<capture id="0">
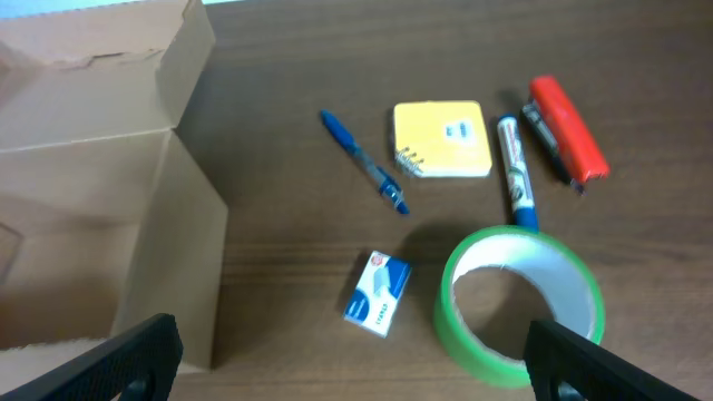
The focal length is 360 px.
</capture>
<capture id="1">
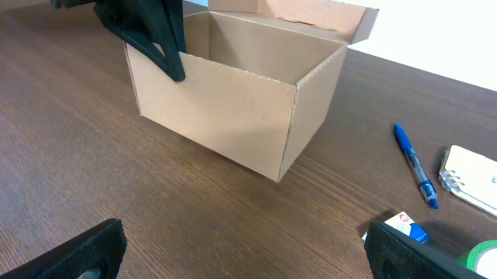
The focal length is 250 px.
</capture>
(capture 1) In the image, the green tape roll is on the right.
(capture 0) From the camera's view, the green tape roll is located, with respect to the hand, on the right.
